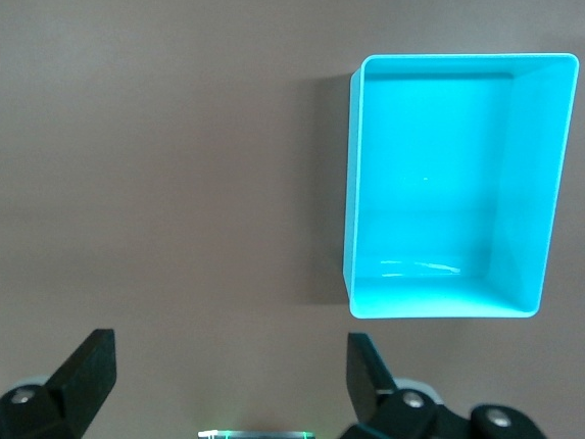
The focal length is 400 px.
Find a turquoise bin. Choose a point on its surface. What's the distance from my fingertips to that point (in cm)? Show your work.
Where the fingertips would meet: at (234, 339), depth ≈ 16.4 cm
Turquoise bin: at (458, 135), depth ≈ 54.9 cm
Forward = object depth − fingertip depth = 54.9 − 16.4 = 38.5 cm
Right of the fingertips ≈ 28.8 cm
Down from the fingertips ≈ -14.4 cm
Straight-line distance = √(forward² + right² + down²) = √(38.5² + 28.8² + (-14.4)²) = 50.2 cm
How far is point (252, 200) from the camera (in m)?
0.58
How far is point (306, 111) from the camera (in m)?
0.55
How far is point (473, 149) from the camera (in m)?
0.55
